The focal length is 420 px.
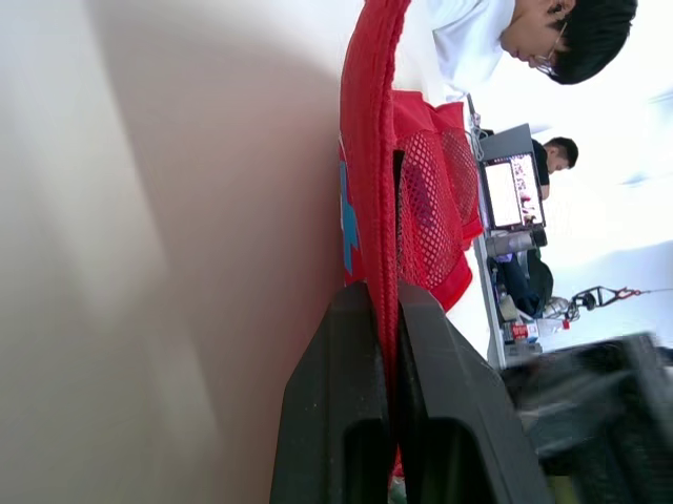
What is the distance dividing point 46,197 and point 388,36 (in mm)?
62

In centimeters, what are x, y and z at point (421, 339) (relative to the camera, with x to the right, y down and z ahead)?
(1.3, 1.3, 6.6)

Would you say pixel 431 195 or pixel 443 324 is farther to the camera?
pixel 431 195

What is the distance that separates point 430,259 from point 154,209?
120 mm

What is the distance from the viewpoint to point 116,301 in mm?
75

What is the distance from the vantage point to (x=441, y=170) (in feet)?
0.62

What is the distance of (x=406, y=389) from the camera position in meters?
0.06

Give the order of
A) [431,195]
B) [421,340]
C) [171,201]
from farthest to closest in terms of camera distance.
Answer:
[431,195] > [171,201] > [421,340]

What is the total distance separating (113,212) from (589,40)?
1131 mm

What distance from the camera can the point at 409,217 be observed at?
16.4cm

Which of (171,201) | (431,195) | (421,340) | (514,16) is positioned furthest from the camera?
(514,16)

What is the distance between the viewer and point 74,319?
2.72 inches

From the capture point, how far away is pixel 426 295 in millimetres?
76

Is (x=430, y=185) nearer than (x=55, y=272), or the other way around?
(x=55, y=272)

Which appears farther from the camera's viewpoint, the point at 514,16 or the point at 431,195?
the point at 514,16

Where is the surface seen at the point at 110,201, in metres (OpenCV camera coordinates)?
(-0.043, -0.011, 0.078)

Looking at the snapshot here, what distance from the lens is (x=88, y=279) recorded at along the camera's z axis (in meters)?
0.07

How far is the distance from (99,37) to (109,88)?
11 mm

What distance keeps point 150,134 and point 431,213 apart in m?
0.12

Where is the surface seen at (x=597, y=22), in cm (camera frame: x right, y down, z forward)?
(57.0, -51.7, 89.6)

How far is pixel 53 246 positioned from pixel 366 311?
54mm

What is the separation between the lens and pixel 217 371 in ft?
0.30

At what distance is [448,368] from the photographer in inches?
2.45
